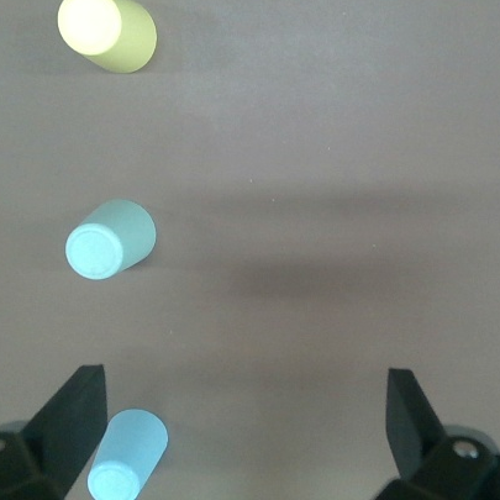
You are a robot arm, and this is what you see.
In the real world, how wide is the blue cup near (x=116, y=237)? Answer: 7 cm
How far does the blue cup near (x=116, y=237) extend at its longest? Answer: 10 cm
What is the distance between the yellow cup near (x=103, y=25) and the blue cup near (x=116, y=237), measured point to point? Answer: 19 cm
